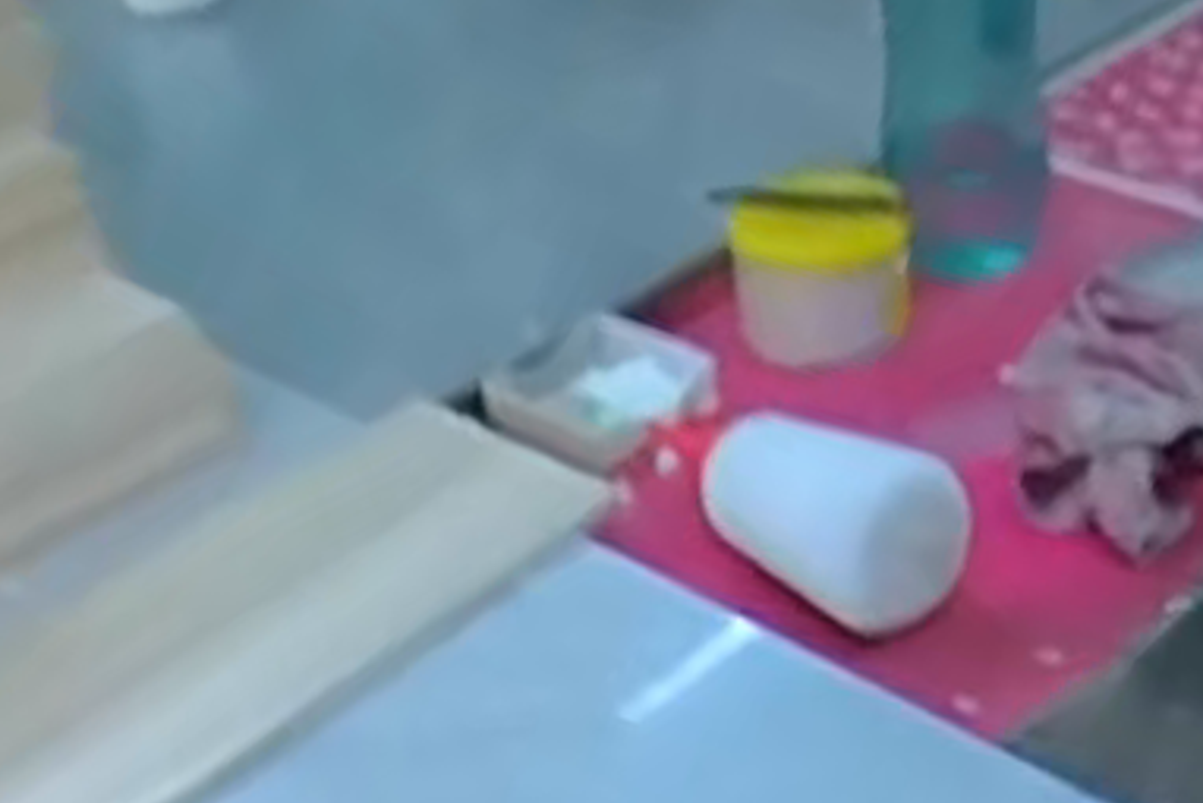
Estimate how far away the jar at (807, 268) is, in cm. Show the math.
Edges: (817, 167), (817, 367)
Real size ≈ 9.0 cm
Apparent size = 367 - 167 = 200 px
Focal length ≈ 2160 px
Distance = focal length · real size / apparent size = 2160 · 9.0 / 200 = 97.2 cm
